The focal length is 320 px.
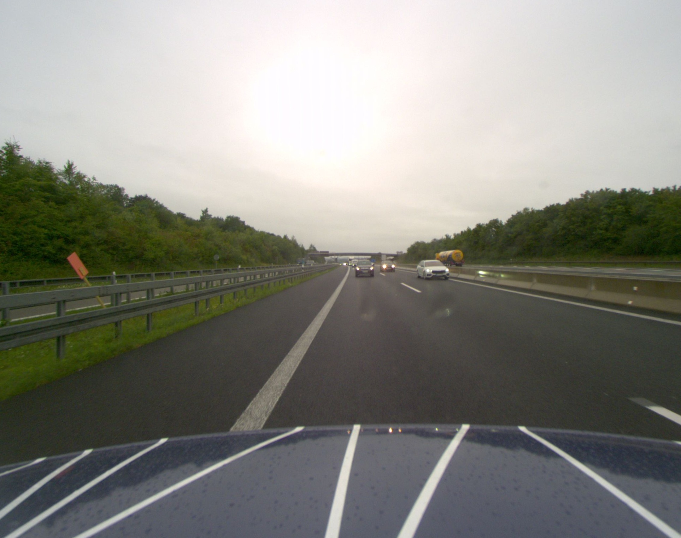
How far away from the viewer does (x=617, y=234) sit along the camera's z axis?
47853 millimetres

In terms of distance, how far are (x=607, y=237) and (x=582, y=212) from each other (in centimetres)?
696

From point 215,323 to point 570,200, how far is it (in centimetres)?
7239

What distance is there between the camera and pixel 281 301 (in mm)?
13991

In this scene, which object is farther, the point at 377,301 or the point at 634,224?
the point at 634,224

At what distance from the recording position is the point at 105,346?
7.14 meters

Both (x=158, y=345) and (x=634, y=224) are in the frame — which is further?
(x=634, y=224)

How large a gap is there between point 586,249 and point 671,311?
2270 inches

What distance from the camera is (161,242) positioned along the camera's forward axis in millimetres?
37570

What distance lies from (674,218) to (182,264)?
63.4m

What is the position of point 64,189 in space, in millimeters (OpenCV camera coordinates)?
(-23859, -6927, 29264)

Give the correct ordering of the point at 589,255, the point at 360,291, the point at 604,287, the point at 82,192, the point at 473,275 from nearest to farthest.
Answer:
the point at 604,287 < the point at 360,291 < the point at 473,275 < the point at 82,192 < the point at 589,255

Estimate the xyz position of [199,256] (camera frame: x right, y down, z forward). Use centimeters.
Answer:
(-1979, -185, 4675)

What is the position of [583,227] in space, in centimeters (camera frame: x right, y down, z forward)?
(4290, -731, 5432)

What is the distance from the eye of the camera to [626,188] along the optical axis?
161ft

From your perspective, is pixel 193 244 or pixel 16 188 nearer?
pixel 16 188

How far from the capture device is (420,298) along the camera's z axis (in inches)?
534

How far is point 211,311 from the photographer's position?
12.0 metres

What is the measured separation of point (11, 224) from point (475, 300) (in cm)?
2777

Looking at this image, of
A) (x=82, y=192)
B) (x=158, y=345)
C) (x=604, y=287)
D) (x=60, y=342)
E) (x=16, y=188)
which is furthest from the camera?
(x=82, y=192)

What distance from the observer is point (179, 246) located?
4078 cm

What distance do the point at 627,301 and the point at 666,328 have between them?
2.55 meters

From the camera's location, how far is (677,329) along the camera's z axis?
657 centimetres
